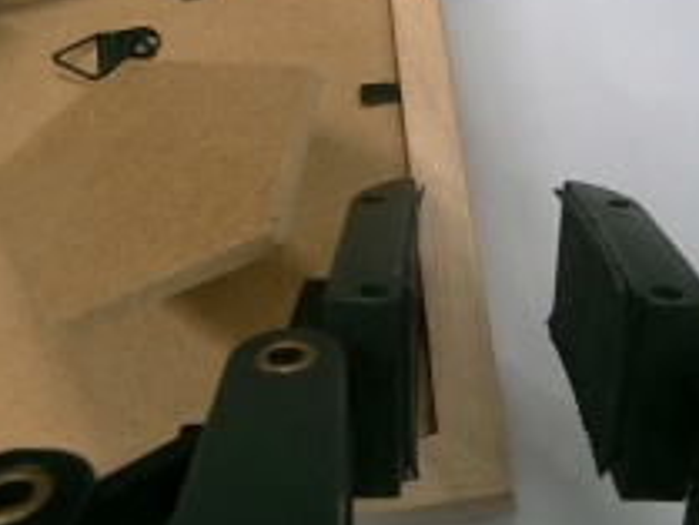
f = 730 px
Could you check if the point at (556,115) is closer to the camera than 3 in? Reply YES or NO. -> NO
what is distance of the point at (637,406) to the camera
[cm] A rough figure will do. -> 7 cm
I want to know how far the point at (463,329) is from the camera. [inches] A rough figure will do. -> 4 in
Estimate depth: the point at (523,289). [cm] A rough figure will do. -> 13 cm
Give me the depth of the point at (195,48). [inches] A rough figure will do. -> 5 in
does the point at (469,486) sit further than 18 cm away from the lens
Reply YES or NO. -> NO
